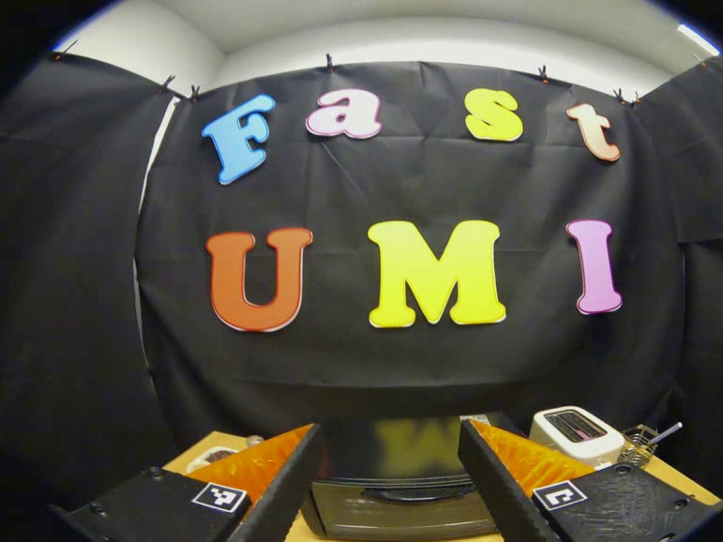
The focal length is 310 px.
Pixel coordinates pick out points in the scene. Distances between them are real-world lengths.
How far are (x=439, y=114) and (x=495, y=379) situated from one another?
2.812 feet

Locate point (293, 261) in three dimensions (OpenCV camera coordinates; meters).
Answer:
(-0.173, -0.030, 0.741)

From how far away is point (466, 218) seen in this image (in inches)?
29.19

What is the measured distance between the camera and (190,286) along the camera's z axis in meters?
0.724

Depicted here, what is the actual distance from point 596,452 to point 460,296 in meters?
0.515

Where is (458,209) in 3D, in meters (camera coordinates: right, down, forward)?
(0.250, -0.188, 0.745)

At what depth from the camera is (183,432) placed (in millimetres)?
684

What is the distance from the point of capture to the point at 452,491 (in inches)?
9.25

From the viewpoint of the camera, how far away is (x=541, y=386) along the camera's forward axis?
0.617m

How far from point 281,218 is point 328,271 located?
0.207m

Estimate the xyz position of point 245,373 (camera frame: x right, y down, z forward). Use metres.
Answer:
(-0.310, 0.294, 0.697)

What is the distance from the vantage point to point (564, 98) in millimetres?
746

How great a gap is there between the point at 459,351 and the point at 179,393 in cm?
80.9

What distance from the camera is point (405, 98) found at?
30.95 inches

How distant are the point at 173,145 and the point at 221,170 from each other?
9.80 inches

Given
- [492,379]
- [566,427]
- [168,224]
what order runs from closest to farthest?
[566,427] < [492,379] < [168,224]

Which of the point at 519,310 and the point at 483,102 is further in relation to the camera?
the point at 483,102

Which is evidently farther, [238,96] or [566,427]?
[238,96]

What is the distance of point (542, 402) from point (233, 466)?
797mm

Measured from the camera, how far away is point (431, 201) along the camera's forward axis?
2.461 feet

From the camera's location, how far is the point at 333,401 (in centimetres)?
66.9

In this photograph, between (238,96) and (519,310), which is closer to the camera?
(519,310)

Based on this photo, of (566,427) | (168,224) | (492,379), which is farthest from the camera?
(168,224)
